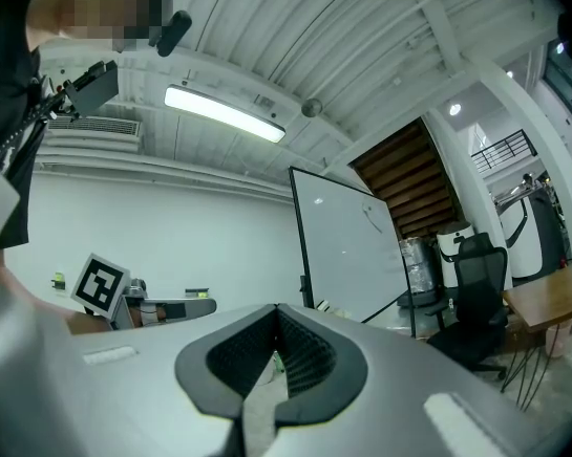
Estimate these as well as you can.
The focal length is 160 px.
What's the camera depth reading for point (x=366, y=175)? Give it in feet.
8.0 feet

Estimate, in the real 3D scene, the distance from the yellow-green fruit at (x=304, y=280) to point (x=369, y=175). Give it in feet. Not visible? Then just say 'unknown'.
unknown

